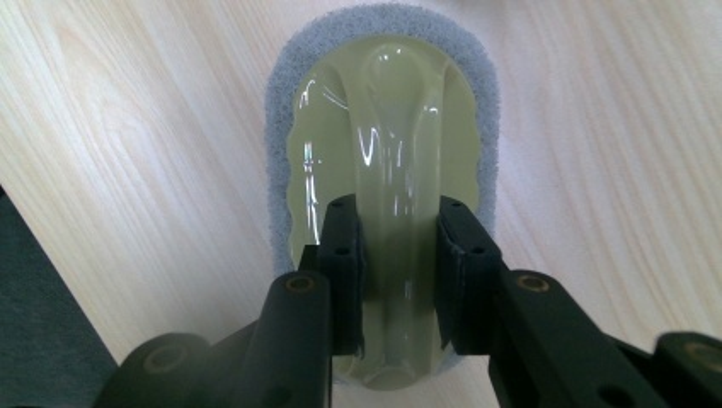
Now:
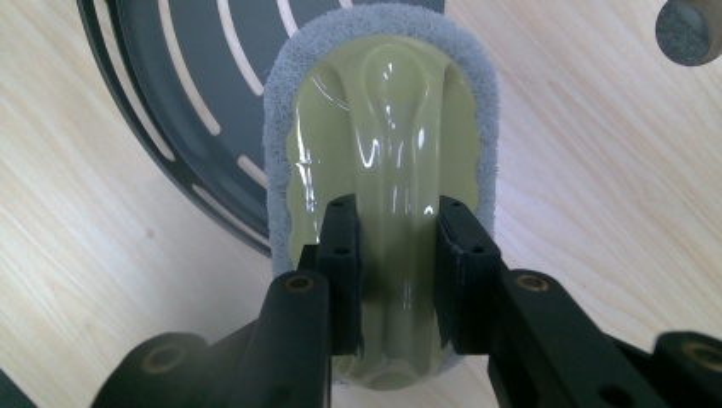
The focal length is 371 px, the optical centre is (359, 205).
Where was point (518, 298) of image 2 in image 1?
on the gripper
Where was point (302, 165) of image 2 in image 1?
moved
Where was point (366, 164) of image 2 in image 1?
moved
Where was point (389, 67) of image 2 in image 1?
moved
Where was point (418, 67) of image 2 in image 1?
moved
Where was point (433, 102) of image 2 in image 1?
moved
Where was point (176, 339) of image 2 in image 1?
on the gripper
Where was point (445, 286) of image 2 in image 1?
on the gripper
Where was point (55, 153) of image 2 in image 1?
out of view
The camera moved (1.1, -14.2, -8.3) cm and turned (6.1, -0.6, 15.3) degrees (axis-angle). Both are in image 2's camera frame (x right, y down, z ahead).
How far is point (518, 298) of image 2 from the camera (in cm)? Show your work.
In image 1: it moves with the camera, so can't triangulate
Depth by eye ≈ 6.6 cm
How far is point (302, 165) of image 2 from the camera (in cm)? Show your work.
In image 1: it moved, so can't triangulate
Depth by eye ≈ 12.0 cm
